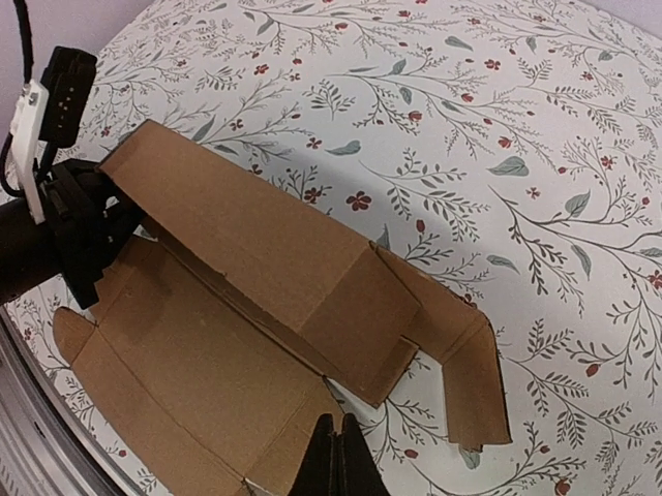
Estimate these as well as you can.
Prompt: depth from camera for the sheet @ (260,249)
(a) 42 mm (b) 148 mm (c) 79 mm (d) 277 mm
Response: b

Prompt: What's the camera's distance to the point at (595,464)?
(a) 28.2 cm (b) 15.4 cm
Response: b

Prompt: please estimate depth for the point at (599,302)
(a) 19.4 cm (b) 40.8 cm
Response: a

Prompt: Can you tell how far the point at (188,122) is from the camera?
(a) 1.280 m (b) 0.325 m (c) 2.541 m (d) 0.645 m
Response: b

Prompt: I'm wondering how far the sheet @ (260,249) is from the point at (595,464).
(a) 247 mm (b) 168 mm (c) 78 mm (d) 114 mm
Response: a

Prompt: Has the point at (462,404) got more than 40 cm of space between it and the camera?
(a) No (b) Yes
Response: a

